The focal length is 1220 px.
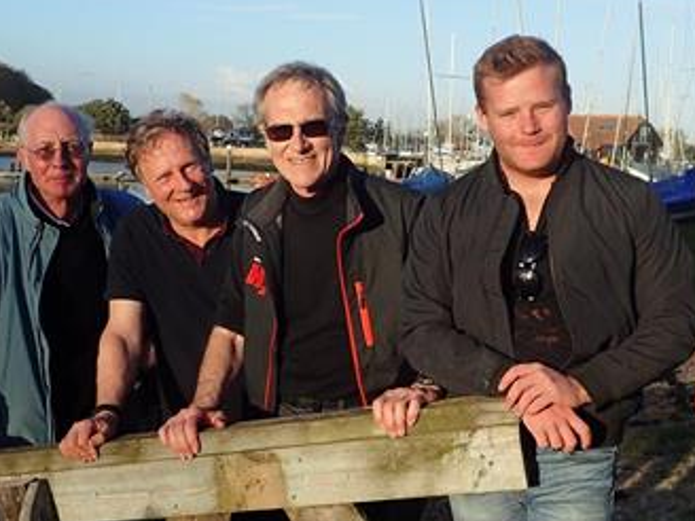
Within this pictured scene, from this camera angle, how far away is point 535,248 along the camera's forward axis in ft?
11.2

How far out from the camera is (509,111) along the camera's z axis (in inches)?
133

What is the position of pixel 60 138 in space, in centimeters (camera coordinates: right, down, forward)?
(-105, -44, 452)

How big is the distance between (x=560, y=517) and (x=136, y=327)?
67.0 inches

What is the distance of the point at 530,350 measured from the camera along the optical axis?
3.43 m

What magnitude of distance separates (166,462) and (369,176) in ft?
3.86

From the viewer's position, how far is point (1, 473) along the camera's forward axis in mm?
3625

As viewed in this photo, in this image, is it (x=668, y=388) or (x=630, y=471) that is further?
(x=668, y=388)

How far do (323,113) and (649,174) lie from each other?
35298 millimetres

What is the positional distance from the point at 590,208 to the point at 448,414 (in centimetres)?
75

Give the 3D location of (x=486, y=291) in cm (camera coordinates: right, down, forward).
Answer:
(39, 9, 343)

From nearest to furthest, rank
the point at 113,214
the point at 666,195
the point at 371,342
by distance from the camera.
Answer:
the point at 371,342, the point at 113,214, the point at 666,195

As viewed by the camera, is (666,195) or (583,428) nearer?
(583,428)

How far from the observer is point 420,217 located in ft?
12.0

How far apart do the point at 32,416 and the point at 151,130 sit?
3.65 ft

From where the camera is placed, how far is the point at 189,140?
4.34m

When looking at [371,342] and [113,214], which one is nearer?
[371,342]

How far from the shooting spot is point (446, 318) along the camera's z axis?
3.51 m

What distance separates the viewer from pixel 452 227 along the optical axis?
3524mm

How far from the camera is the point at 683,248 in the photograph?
3.40 m

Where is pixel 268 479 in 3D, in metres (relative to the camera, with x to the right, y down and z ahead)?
(-0.22, 0.60, 3.31)

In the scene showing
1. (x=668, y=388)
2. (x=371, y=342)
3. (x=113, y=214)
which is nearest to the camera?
(x=371, y=342)

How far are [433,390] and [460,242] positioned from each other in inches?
18.9
